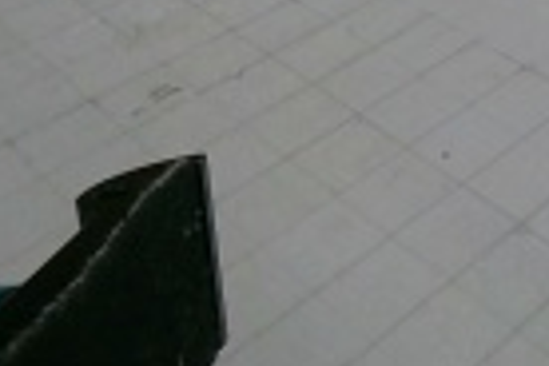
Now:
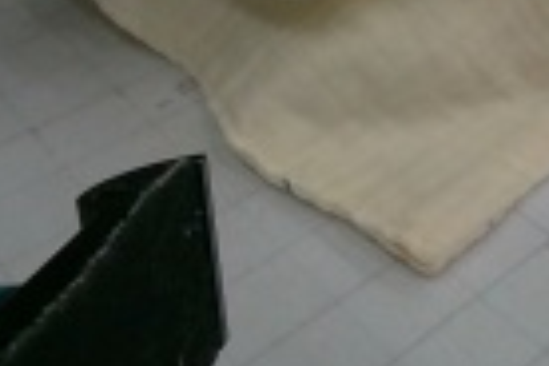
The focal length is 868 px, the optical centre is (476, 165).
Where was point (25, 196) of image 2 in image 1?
[7, 205]
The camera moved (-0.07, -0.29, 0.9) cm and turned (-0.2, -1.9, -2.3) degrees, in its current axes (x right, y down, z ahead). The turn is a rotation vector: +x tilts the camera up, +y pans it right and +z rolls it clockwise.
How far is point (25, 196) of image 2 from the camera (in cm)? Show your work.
In image 1: (7, 205)
Lens distortion: small
Corrected for the turn = (7, 205) rotated by (0.2, 1.9, 2.3) degrees = (42, 183)
Disparity in x = 42 − 25 = 17 px
Pixels from centre = 42 − 476 = -434 px
Depth = (focal length × move right − pixels from centre × move ahead) ÷ disparity = (868 × (-0.07) − (-434) × 0.9) ÷ 17 = (-60.76 − (-390.6)) ÷ 17 = 329.84 ÷ 17 = 19.4 cm
